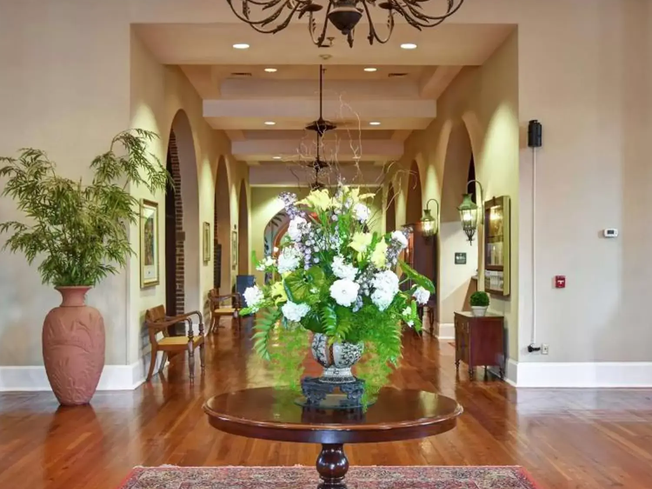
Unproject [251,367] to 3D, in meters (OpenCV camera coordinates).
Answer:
(-0.83, 1.36, 9.21)

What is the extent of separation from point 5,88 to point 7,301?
1977 mm

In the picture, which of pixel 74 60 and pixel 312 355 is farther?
pixel 74 60

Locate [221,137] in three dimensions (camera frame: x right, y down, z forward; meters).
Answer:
(-1.90, -1.94, 15.11)

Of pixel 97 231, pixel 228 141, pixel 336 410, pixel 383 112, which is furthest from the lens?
pixel 228 141

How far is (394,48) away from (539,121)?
1925 mm

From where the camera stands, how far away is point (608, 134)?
26.4 feet

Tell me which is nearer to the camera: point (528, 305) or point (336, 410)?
point (336, 410)

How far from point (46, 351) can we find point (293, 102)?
697cm

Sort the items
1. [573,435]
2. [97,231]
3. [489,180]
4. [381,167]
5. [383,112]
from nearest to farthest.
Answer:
[573,435] → [97,231] → [489,180] → [383,112] → [381,167]

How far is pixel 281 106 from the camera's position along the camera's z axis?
12879 mm

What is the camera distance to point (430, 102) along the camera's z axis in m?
12.7

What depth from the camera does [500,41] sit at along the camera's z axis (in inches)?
341

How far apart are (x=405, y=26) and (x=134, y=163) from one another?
2994 millimetres

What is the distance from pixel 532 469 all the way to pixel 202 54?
597 centimetres

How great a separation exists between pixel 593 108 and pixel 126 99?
442 centimetres

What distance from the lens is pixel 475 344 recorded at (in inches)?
332

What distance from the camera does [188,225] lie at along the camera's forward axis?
12125mm

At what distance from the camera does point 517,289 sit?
8.01 metres

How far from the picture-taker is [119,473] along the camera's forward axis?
4714 mm

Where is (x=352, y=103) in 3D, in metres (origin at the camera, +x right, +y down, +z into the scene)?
(0.40, -2.14, 12.76)

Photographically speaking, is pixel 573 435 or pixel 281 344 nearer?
pixel 281 344

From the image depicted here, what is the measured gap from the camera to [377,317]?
3236mm
